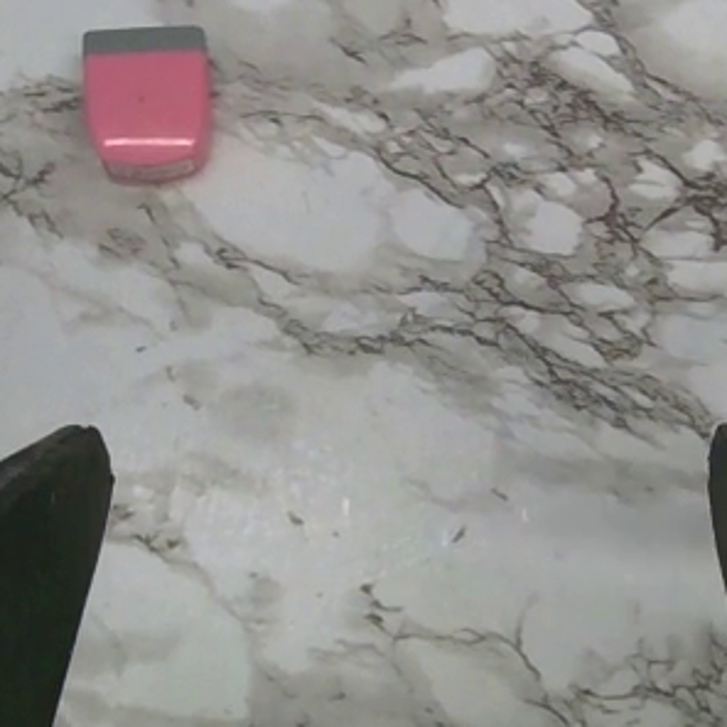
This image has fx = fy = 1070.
If you swept your gaze across the photo from one side edge to the other, which edge, right or left, should you start from to reach the pink eraser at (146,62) as early as possible? left
Suppose a robot must pull the pink eraser, not push it, so it lines up with the image centre. Which side of the pink eraser should the gripper hold, right or left? right
